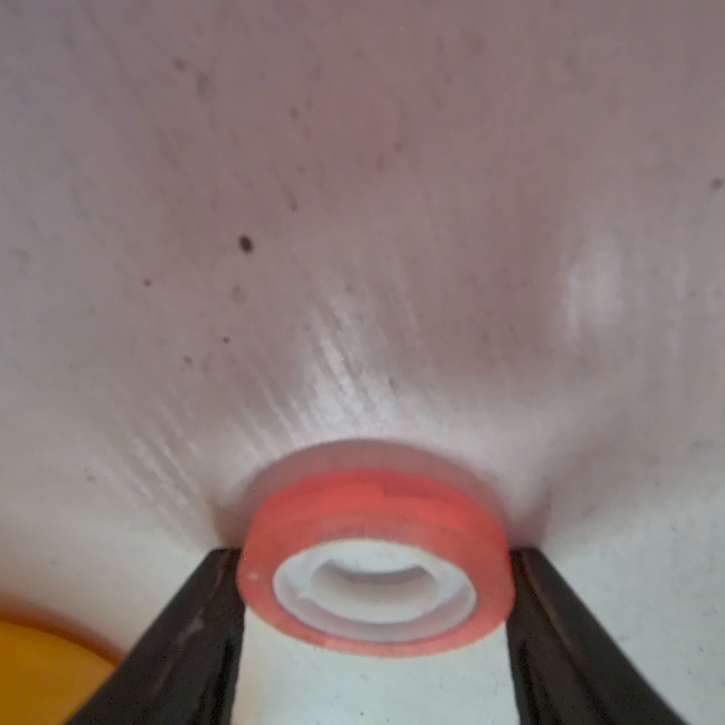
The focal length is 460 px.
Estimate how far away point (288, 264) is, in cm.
5.9
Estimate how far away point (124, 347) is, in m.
0.069
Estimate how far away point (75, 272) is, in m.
0.062
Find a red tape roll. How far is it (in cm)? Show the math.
Position in the image: (385, 500)
Edges: (240, 563), (509, 563)
Span in the image = 509 - 240 = 269 px
True span ≈ 4.9 cm
Distance = focal length * true span / span in the image = 460 * 4.9 / 269 = 8.4 cm
